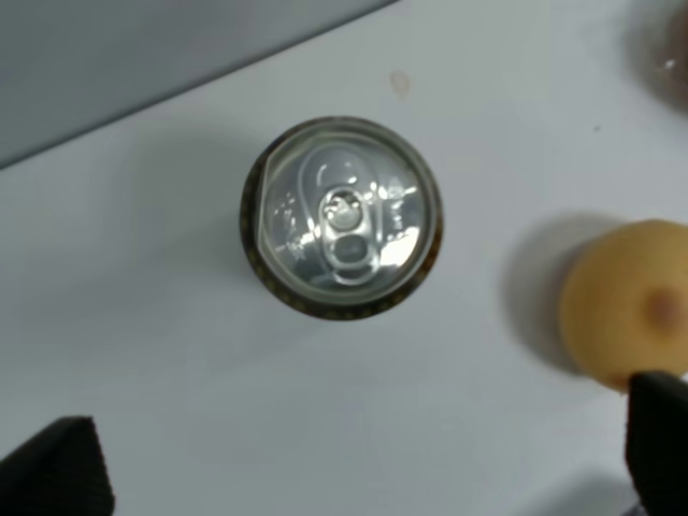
**What's the z-distance of the spot at (526, 318) from the camera, in inches? Roughly is fine.**
12 inches

**Is the separation between the spot at (377, 428) and the camera under 20 inches? Yes or no?**
yes

**Under 7 inches from the camera, the spot at (141, 349)? Yes or no?**
no

**Give the depth of the spot at (618, 141) relative to the camera. (in inches) Roughly is fine.**
12 inches

**Let me know the depth of the spot at (37, 140). (in inches) Roughly is fine.**
12 inches

**is the spot at (618, 238) further away than 30 inches from cam
Yes or no?**
no

